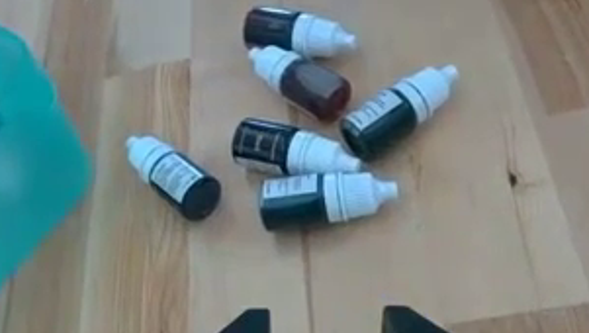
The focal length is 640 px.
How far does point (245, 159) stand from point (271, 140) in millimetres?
13

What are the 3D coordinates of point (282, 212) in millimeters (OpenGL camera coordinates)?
(-4, -16, -222)

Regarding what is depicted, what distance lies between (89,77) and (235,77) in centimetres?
7.7

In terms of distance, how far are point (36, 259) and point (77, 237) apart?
19 mm

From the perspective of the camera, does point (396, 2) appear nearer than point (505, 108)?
No

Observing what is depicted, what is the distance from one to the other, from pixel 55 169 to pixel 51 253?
1.39 inches

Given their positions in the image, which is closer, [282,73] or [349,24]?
[282,73]

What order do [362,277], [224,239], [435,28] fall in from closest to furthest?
[362,277] < [224,239] < [435,28]

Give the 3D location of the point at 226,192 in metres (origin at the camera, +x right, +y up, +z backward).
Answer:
(-0.027, -0.011, -0.251)

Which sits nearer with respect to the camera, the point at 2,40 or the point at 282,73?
the point at 2,40

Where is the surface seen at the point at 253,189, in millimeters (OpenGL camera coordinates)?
(-16, -9, -249)

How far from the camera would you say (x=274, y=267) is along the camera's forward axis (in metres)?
0.228

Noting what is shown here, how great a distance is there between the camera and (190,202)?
0.236m

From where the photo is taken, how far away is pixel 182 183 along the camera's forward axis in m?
0.236

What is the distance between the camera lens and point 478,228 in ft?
0.719

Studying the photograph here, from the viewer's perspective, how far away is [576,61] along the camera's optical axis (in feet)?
0.817

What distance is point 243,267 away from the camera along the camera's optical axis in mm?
231

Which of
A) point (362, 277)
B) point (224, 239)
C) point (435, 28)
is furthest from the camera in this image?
point (435, 28)

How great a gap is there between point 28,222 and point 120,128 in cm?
6.1

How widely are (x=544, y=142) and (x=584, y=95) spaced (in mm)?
25

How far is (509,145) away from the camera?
0.770 feet

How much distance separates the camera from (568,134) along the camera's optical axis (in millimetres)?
232

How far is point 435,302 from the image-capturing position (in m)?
0.207
